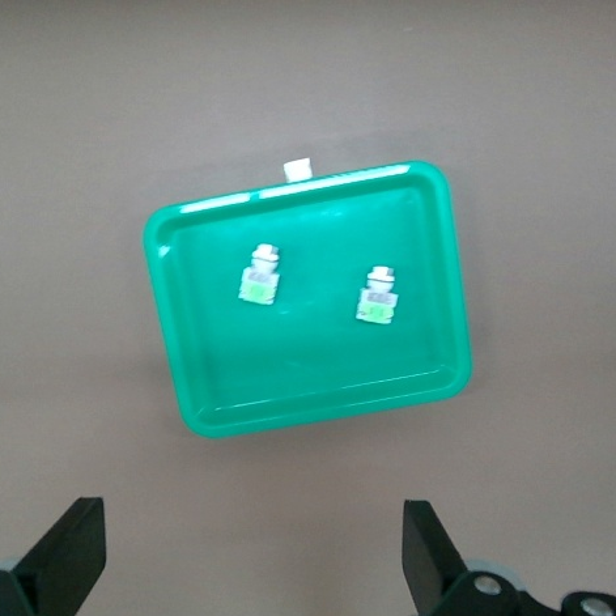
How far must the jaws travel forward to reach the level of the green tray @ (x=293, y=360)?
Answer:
428 millimeters
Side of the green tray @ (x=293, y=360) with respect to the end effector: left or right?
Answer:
Right
